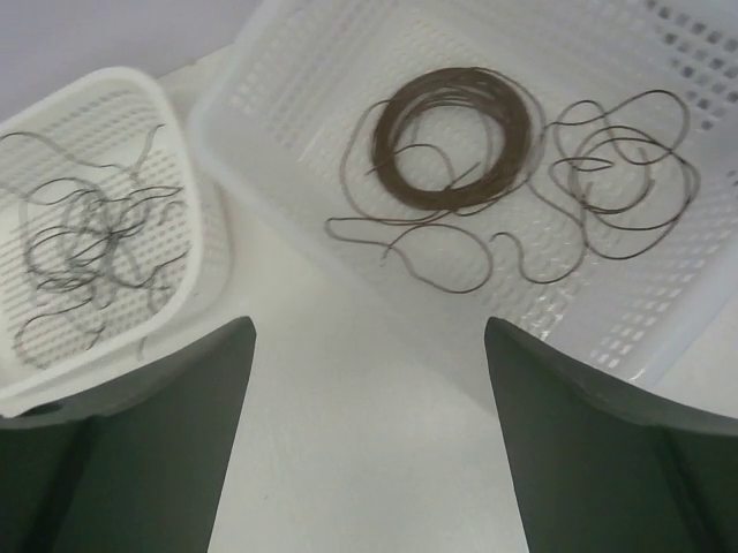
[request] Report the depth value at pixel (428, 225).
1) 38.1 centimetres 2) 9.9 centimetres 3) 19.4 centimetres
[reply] 1)
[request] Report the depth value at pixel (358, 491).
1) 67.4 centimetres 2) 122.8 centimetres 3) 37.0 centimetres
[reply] 3)
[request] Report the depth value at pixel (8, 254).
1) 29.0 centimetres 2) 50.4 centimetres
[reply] 2)
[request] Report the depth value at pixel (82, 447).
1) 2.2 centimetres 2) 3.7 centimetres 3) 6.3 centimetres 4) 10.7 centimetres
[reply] 3)
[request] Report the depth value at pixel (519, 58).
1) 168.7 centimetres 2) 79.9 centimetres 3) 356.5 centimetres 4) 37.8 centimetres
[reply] 4)
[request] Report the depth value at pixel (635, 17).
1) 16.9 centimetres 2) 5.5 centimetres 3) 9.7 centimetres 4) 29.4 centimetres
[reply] 4)
